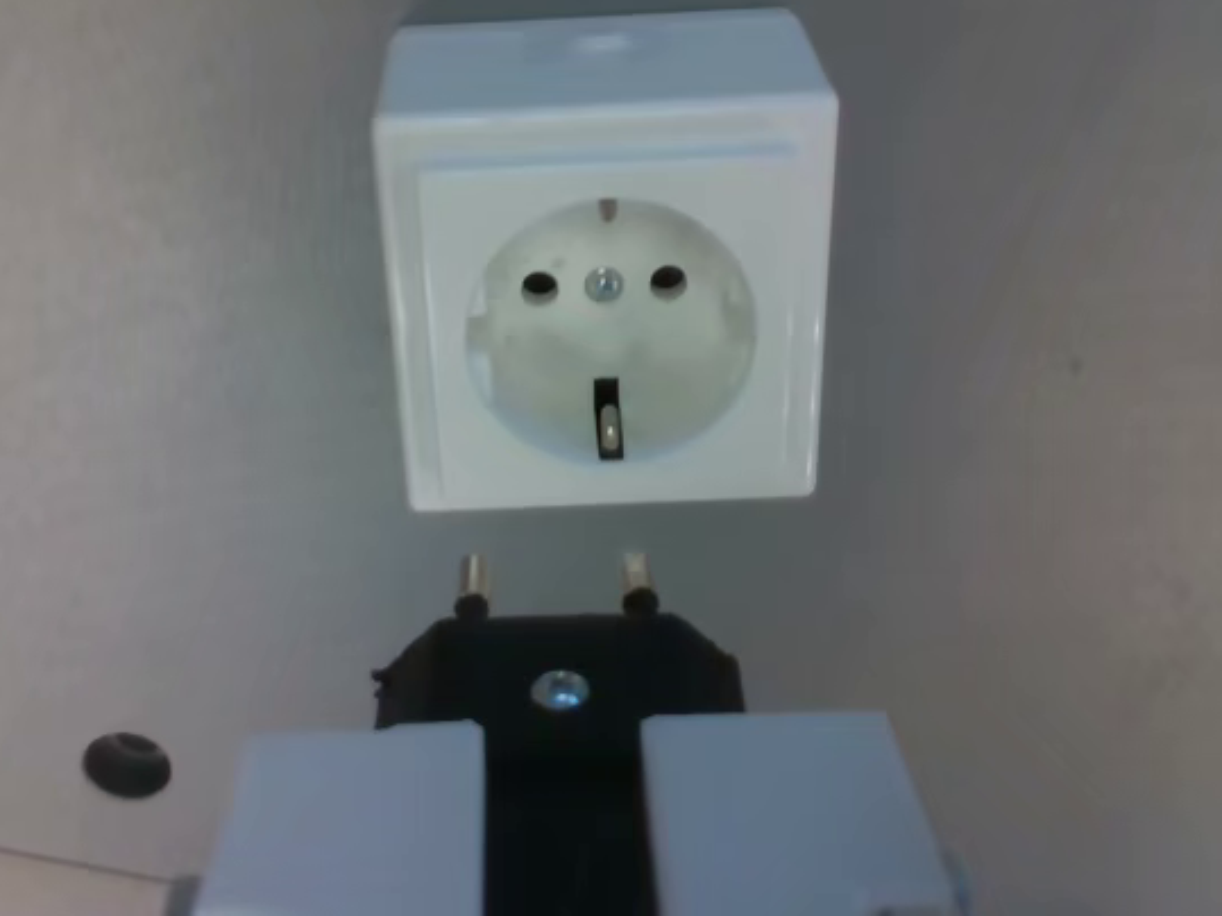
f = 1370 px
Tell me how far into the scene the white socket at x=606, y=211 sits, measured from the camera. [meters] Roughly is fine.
It's 0.18 m away.

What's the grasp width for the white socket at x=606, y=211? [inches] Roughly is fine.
About 2 in.

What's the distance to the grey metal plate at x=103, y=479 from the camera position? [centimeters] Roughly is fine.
26 cm or so.

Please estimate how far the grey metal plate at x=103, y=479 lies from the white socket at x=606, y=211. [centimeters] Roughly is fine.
Close to 12 cm.

